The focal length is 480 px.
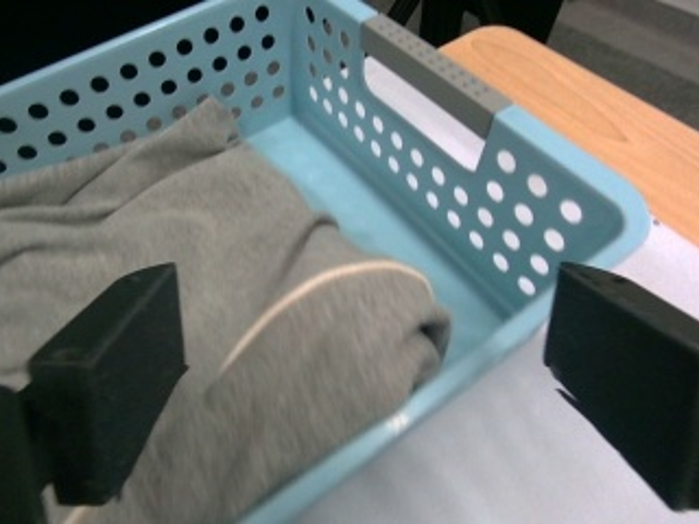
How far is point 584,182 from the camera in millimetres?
154

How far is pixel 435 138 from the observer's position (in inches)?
11.06

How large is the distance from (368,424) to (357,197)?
0.541ft

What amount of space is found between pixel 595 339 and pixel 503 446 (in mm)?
117

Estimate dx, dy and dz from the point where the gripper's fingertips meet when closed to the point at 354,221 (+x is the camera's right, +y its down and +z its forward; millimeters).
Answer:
(1, -30, 139)

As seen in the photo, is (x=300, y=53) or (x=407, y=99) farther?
(x=407, y=99)

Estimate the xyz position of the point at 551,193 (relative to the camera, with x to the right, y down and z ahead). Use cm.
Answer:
(6.9, -2.3, 16.6)

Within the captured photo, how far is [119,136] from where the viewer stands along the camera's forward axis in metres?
0.232

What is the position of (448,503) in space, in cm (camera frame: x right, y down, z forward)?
(3.6, 8.9, 17.5)

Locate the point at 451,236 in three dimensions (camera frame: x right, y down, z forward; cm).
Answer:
(4.8, -1.2, 23.1)

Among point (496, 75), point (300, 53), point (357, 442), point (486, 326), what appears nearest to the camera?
point (357, 442)

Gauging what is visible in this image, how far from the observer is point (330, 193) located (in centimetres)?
26.2

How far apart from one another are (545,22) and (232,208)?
109.8 cm

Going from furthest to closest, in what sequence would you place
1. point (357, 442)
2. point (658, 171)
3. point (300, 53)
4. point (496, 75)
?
point (496, 75)
point (658, 171)
point (300, 53)
point (357, 442)

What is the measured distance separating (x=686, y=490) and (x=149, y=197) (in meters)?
0.227

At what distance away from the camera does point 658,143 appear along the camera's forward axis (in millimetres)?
305

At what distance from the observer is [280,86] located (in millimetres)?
279

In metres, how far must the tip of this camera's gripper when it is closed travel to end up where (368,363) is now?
0.018

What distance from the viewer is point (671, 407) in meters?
0.070

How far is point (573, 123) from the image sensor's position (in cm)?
31.6

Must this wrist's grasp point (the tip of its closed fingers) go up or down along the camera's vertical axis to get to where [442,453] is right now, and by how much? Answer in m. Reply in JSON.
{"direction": "down", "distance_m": 0.065}

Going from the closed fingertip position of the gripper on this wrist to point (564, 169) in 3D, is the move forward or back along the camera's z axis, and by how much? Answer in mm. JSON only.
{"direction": "forward", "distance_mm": 45}

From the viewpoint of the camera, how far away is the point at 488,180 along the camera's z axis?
18.9 centimetres

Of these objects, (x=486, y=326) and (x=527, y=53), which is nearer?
(x=486, y=326)

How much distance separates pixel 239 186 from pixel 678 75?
4.740 feet

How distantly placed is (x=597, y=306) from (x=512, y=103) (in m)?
0.112

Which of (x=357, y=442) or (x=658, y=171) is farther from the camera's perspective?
(x=658, y=171)
